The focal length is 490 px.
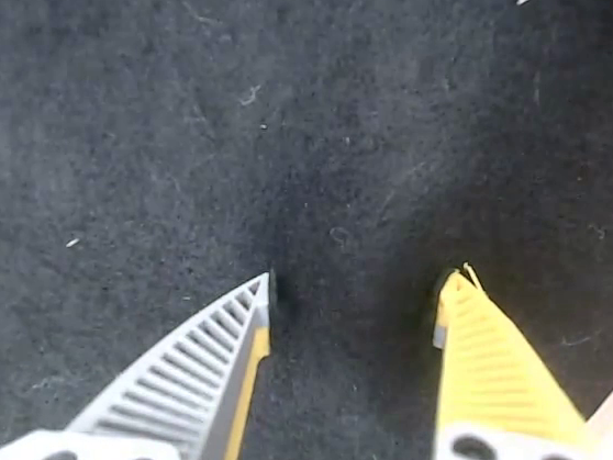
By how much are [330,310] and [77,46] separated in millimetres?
93

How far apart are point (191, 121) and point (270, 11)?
0.106ft

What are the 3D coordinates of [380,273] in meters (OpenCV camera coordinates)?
(0.020, 0.012, 0.135)

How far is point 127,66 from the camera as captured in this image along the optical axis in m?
0.120

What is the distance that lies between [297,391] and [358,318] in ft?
0.100

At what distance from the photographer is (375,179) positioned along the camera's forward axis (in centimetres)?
12.6

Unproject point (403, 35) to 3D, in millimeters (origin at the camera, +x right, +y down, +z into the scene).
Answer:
(23, -45, 115)

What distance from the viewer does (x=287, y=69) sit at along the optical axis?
0.388ft

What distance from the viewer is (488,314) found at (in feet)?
0.359

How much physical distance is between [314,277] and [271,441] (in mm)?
58

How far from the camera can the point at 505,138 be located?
0.121 m

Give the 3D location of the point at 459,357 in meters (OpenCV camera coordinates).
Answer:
(0.030, 0.025, 0.099)

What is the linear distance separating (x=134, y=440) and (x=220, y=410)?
1.7cm

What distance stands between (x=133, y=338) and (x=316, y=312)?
5.5cm

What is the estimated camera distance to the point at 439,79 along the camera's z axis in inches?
4.62

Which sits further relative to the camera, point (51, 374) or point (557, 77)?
point (51, 374)

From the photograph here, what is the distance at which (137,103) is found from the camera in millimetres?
123

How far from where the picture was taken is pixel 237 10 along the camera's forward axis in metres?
0.115

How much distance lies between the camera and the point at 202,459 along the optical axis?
7.9 cm
